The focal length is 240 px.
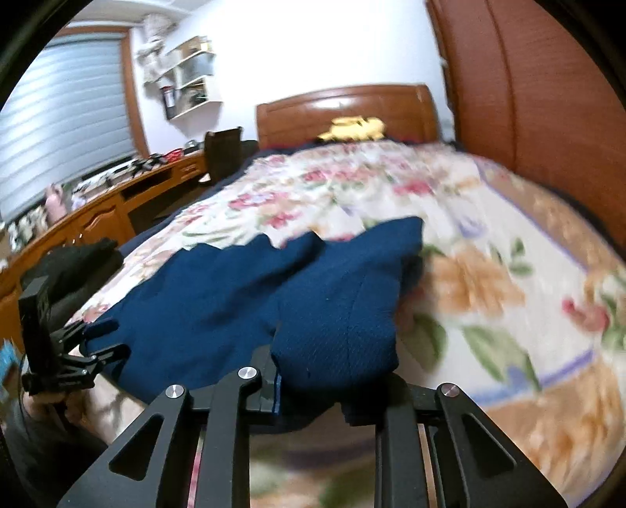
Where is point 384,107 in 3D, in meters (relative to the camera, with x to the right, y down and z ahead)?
(0.523, -1.132, 1.416)

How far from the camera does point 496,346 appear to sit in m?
0.162

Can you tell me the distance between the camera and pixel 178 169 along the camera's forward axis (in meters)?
1.481

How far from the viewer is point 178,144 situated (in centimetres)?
185.1

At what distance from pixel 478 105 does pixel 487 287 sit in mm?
1166

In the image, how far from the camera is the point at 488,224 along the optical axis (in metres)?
0.342

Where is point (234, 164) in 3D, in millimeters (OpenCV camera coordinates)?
(-530, -698, 1512)

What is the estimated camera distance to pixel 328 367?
2.95 inches

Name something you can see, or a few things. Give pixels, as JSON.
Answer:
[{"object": "wooden desk", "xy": [98, 211]}]

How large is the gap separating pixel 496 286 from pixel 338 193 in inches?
19.47

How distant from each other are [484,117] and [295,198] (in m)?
1.010

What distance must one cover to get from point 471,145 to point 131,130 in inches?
94.35

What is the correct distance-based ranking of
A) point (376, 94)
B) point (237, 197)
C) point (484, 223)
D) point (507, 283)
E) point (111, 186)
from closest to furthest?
point (507, 283) < point (484, 223) < point (237, 197) < point (111, 186) < point (376, 94)

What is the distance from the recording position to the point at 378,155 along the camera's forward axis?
114.7cm

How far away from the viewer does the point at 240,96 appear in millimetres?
1643

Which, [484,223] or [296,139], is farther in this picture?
[296,139]

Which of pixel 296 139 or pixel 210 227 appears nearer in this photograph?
pixel 210 227

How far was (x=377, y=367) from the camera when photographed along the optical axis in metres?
0.071
